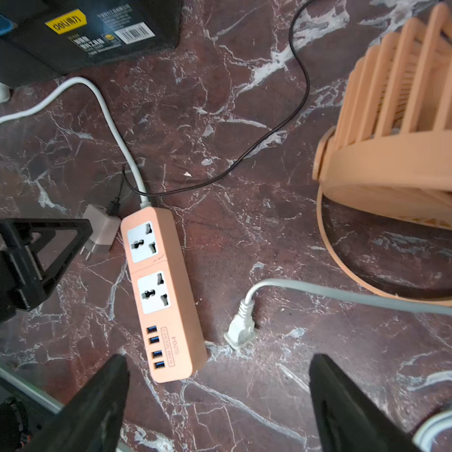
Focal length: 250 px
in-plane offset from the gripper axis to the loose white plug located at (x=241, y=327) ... right: 1.9cm / down: 8.3cm
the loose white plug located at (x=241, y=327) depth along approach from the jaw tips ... 9.4cm
